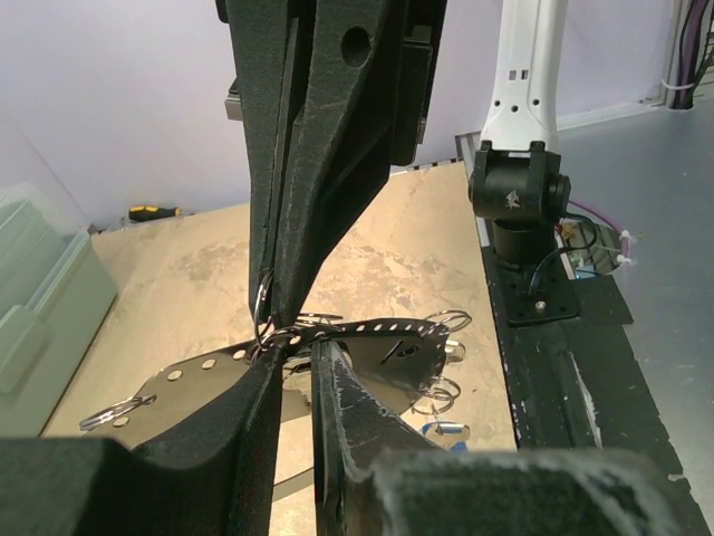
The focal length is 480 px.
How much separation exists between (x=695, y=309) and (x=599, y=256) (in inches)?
4.08

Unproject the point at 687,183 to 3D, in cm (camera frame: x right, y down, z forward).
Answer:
(38.7, -9.9, 58.1)

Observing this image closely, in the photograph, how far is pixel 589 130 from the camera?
709mm

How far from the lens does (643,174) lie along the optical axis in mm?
611

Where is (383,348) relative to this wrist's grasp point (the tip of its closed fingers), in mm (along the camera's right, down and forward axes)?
(25, 1, 12)

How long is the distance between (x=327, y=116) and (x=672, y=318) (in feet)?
1.491

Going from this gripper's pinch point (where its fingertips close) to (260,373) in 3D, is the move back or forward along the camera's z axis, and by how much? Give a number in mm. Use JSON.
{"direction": "back", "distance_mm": 34}

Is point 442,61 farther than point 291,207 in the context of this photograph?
Yes

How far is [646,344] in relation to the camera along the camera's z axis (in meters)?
0.446

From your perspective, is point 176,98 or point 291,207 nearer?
point 291,207

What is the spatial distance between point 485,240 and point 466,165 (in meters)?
0.173

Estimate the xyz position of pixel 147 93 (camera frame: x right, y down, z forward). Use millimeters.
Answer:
(-340, -283, 756)

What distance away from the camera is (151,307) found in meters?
0.685

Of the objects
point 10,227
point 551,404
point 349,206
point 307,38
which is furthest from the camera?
point 10,227

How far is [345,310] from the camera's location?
58.1 centimetres

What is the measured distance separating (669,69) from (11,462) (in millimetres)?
834

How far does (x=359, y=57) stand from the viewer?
128 mm

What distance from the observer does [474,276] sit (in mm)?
570

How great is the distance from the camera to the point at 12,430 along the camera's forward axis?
0.514 m

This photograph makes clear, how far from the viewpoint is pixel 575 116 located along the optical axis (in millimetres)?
736

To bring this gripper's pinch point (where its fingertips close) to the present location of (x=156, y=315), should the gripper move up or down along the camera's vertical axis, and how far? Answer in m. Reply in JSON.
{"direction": "down", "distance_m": 0.042}

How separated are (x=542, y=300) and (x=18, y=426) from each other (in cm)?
59.9

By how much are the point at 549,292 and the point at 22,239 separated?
632 millimetres

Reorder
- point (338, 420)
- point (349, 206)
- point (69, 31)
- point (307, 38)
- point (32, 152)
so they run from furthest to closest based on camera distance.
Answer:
point (32, 152) → point (69, 31) → point (349, 206) → point (307, 38) → point (338, 420)

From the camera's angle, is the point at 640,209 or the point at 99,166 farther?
the point at 99,166

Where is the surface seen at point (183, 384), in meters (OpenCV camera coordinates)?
(-0.054, 0.036, 0.146)

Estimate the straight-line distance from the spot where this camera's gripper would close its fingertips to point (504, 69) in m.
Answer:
0.392
